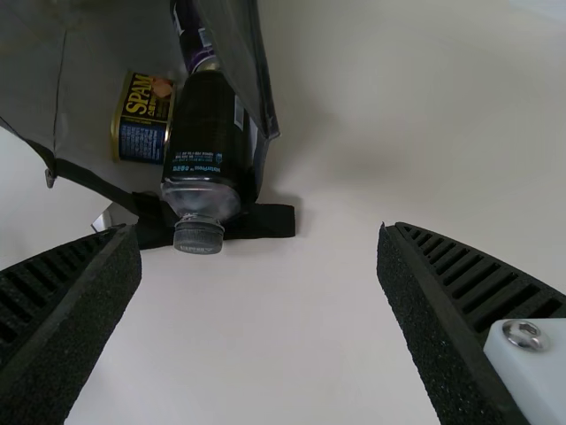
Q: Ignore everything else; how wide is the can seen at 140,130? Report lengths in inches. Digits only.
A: 1.9
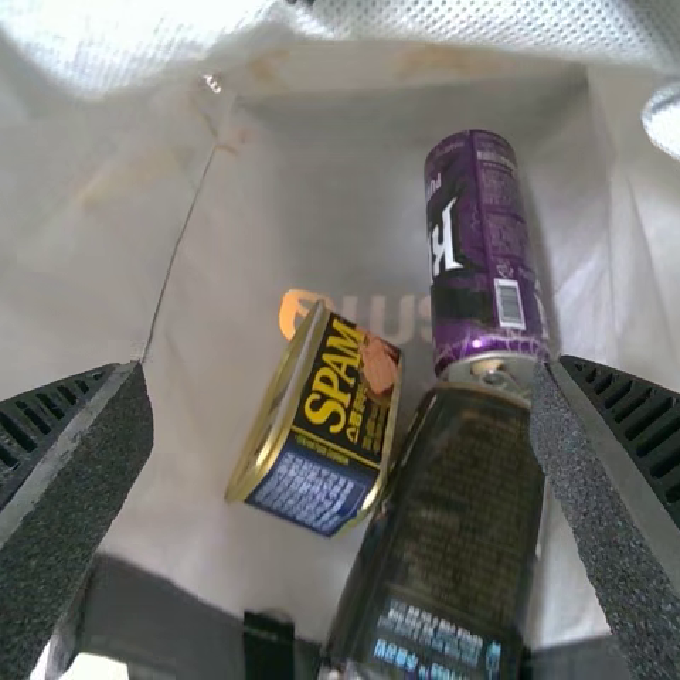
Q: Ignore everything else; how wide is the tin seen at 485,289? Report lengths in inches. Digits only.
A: 2.0
